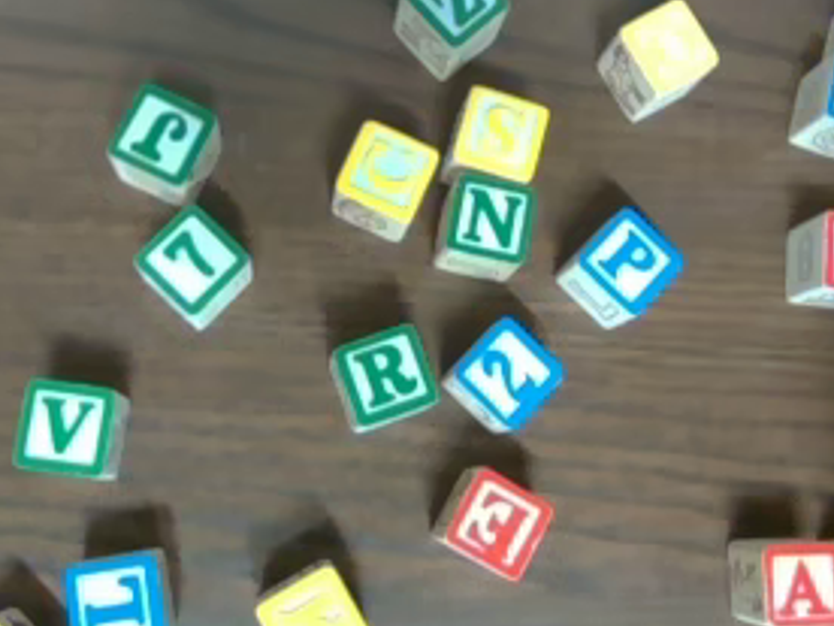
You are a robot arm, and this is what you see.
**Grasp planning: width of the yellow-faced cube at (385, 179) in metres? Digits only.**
0.031

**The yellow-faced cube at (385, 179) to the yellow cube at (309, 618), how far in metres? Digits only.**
0.155

